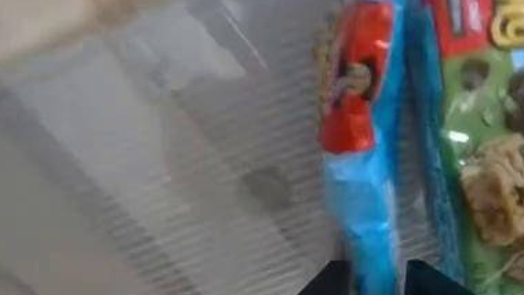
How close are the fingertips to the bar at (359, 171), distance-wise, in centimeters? 3.0 cm
